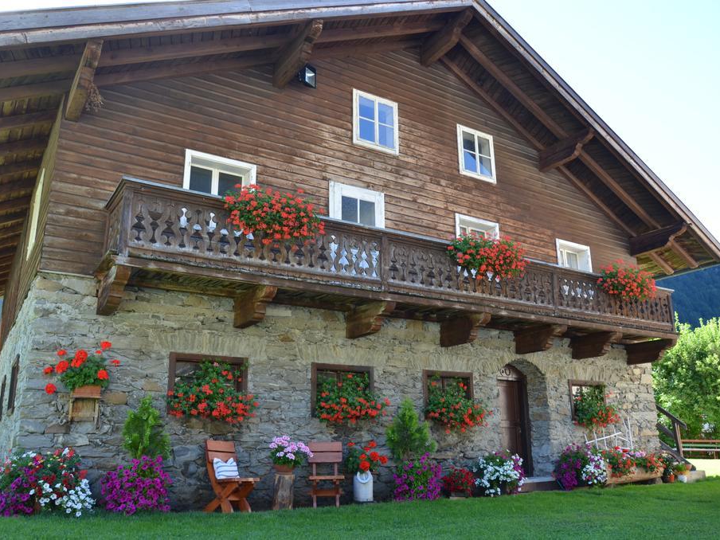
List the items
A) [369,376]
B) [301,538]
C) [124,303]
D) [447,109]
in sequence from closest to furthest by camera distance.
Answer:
[301,538], [124,303], [369,376], [447,109]

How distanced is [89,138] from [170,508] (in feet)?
19.0

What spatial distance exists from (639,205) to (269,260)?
1127cm

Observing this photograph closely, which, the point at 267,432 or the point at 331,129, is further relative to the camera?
the point at 331,129

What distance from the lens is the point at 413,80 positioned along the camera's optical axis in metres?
14.5

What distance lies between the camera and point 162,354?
32.6 feet

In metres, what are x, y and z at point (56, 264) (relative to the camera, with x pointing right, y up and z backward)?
(-4.46, 0.09, -9.55)

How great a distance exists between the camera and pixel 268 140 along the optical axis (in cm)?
1194

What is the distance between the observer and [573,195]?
650 inches

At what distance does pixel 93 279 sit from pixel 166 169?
2244 mm

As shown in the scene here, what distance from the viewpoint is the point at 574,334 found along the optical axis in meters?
14.6

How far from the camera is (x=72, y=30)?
8.74m

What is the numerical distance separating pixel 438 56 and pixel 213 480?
10.2 m

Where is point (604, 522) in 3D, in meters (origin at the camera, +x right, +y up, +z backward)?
(3.40, -3.52, -9.10)

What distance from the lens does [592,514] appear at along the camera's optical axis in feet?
32.4

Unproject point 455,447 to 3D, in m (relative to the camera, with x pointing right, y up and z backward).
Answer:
(1.81, -3.38, -12.43)

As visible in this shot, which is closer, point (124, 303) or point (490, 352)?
point (124, 303)

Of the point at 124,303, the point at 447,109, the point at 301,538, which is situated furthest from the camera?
the point at 447,109

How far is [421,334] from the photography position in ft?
41.6

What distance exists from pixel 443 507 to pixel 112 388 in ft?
17.1

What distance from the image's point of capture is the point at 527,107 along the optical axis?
15.5m

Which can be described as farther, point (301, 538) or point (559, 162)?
point (559, 162)

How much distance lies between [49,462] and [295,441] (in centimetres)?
375
